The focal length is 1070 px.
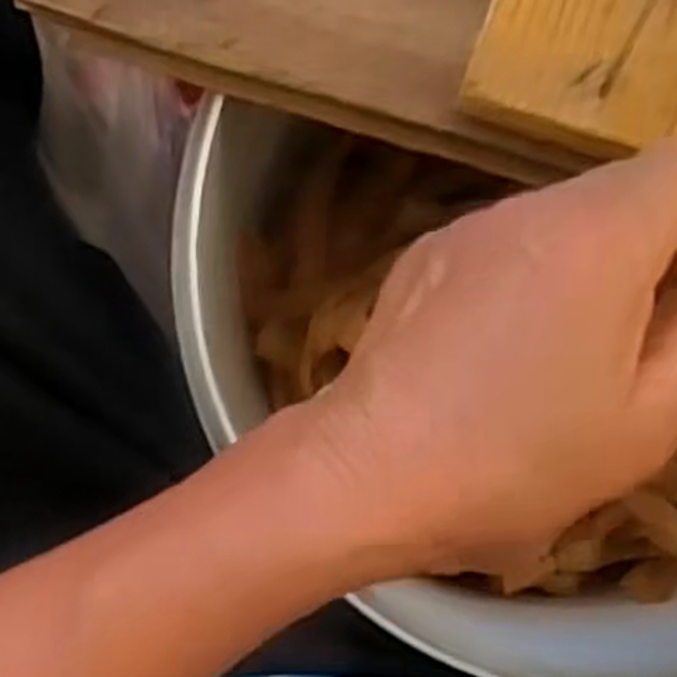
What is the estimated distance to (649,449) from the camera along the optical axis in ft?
0.815

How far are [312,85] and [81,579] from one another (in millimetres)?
172

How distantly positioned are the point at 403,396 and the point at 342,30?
145 mm

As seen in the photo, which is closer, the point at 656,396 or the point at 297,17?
the point at 656,396

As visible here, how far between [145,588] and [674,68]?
20.9 centimetres

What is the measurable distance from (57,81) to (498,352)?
36.0cm

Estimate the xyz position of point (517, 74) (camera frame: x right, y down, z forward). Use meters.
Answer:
(0.051, -0.075, 0.321)

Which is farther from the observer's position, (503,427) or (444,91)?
(444,91)

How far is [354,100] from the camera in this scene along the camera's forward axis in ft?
1.118

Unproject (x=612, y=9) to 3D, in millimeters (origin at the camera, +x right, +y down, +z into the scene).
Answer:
(78, -93, 322)

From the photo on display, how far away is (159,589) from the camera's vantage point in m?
0.234

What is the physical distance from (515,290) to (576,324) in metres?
0.015

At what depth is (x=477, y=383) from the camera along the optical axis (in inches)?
9.47

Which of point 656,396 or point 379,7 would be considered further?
point 379,7

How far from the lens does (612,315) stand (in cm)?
24.2

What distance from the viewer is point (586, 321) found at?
0.242m

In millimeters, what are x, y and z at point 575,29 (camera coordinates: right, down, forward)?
(68, -88, 322)

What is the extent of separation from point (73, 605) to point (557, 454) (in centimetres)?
11.6

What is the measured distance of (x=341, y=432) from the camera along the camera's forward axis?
0.808ft

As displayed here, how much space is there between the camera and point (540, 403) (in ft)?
0.787

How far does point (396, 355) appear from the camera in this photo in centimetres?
25.1
